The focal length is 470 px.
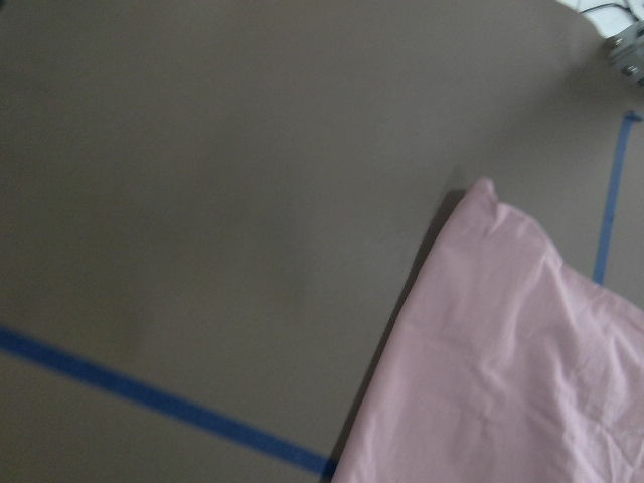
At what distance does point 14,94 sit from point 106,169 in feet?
0.18

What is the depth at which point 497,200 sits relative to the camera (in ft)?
1.02

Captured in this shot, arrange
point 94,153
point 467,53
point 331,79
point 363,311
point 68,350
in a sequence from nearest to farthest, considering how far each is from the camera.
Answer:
point 68,350 → point 94,153 → point 363,311 → point 331,79 → point 467,53

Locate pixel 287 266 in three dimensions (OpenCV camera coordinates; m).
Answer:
(-0.019, 0.012, 0.253)

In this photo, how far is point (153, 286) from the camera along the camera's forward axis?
22.7cm

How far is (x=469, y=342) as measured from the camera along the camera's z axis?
0.28 meters

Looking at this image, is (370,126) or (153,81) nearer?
(153,81)

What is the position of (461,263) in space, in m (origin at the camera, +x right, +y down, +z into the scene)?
(0.087, 0.012, 0.292)

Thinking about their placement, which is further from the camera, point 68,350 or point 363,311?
point 363,311

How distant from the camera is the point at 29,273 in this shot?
0.21m

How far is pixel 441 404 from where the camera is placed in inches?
10.50

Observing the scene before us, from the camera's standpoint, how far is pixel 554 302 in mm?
314

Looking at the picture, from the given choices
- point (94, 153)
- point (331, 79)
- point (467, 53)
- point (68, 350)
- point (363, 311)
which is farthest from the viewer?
point (467, 53)

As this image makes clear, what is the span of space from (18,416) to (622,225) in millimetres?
398

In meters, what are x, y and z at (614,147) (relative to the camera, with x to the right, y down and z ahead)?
(0.230, -0.077, 0.368)

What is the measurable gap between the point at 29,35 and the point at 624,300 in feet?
1.33

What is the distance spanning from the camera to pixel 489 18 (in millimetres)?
350

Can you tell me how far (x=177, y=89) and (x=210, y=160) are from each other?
0.141ft

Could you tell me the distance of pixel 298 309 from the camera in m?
0.25

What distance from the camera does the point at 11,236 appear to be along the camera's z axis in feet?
0.69

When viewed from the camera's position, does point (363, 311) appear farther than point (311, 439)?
Yes

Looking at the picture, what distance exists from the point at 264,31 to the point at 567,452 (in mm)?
320

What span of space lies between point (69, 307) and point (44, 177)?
6.3 centimetres
